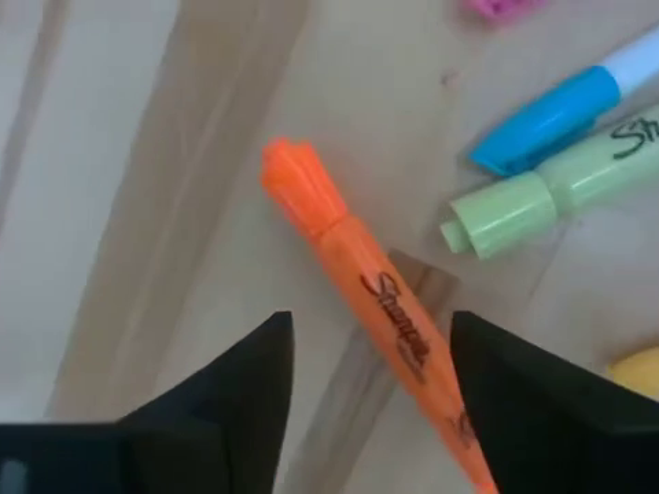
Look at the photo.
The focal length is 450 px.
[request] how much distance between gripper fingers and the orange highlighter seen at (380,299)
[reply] 0.6 cm.
